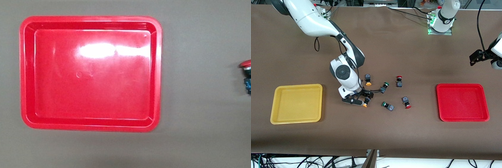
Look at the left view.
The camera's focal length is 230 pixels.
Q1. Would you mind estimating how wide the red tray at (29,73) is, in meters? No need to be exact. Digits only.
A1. 0.33

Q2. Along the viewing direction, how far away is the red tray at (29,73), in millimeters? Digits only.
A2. 550

